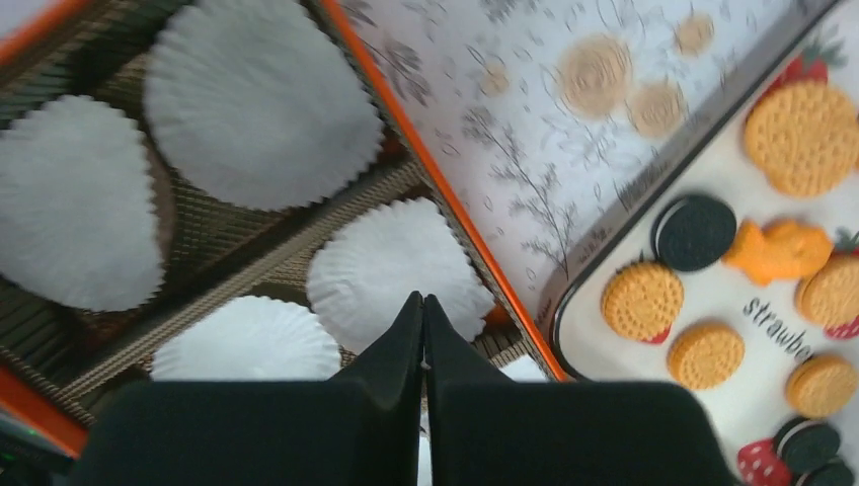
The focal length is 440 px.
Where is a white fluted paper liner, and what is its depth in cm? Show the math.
Position in the image: (266, 124)
Opposite edges: (176, 167), (331, 43)
Size in the image = √((331 - 176)² + (167 - 43)²) = 198 px
True size ≈ 9.2 cm
Distance from the camera = focal length × true size / size in the image = 440 × 9.2 / 198 = 20.4 cm
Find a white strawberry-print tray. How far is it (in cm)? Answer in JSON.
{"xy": [747, 407], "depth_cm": 32.0}
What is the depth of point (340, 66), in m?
0.19
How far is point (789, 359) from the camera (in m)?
0.31
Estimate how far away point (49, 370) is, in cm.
20.5
